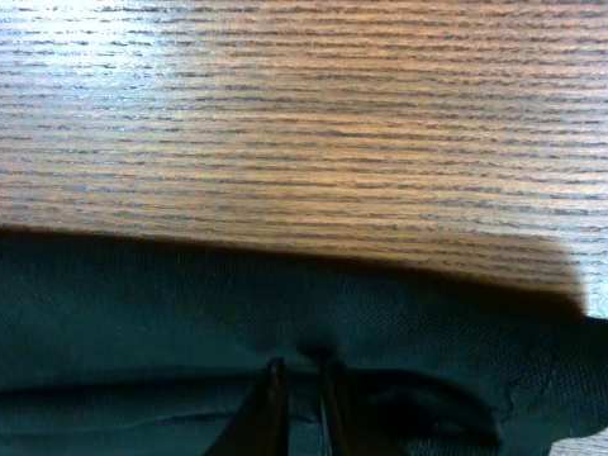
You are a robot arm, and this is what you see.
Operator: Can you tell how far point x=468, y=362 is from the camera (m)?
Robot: 0.086
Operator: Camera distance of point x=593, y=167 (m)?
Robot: 0.081
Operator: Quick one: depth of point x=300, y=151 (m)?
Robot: 0.089
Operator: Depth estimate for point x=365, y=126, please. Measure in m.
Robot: 0.085
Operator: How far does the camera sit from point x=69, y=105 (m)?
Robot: 0.093
